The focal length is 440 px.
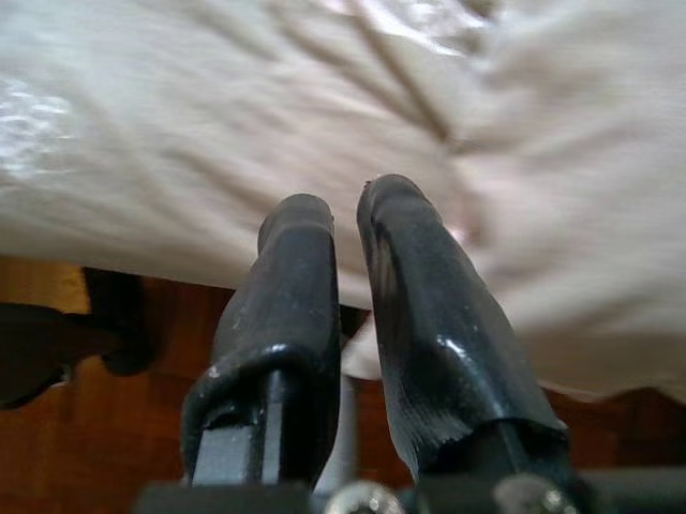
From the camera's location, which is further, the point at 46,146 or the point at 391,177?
the point at 46,146

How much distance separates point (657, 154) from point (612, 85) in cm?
2.9

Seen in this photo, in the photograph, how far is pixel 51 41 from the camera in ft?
0.735

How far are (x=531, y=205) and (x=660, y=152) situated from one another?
43 millimetres

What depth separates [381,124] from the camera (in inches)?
8.88

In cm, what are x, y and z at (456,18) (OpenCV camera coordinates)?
(5.9, -11.8, 21.2)

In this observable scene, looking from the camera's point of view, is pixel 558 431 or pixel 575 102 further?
pixel 575 102

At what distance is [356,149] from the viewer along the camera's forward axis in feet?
0.744

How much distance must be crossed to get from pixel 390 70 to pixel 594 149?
0.115 m

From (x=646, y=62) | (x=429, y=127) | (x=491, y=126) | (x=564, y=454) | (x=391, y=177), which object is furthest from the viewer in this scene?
(x=429, y=127)

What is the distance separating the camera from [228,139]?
0.747ft

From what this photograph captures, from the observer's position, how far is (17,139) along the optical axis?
0.230 m

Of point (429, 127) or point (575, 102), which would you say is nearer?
point (575, 102)

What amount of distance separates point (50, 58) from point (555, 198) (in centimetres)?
25.7

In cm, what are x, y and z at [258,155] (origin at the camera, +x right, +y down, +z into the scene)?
(-4.4, -5.3, 22.9)

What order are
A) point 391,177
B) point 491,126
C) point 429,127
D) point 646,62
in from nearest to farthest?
point 391,177 < point 646,62 < point 491,126 < point 429,127

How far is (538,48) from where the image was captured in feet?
0.555

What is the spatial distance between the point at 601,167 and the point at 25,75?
277mm

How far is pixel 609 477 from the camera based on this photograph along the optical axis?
0.183 ft

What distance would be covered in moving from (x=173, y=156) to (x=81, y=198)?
63 mm

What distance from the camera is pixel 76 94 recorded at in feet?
0.739

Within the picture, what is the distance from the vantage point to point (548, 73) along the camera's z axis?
165 mm

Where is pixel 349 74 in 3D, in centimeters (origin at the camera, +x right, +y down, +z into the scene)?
(0.6, -9.5, 22.5)
